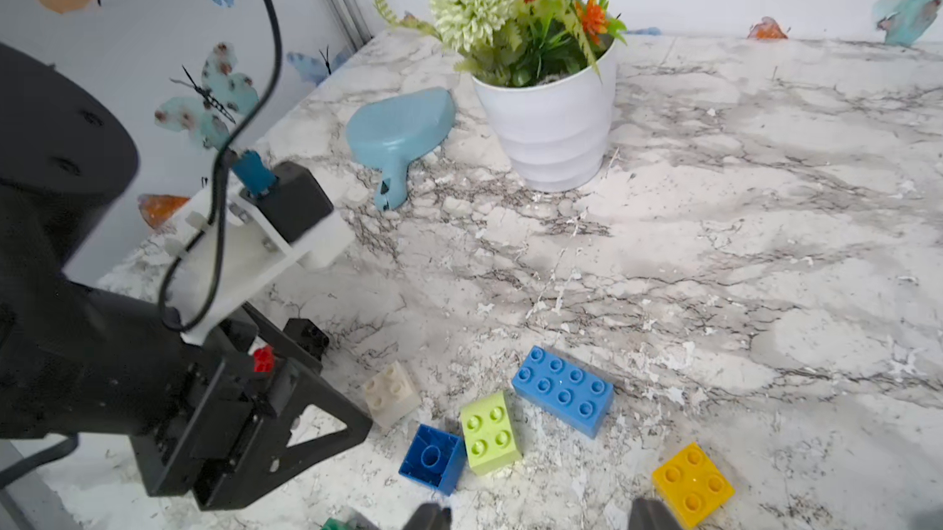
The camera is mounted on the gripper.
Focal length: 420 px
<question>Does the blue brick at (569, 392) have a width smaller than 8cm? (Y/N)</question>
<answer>Y</answer>
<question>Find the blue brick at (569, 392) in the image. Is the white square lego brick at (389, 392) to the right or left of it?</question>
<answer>left</answer>
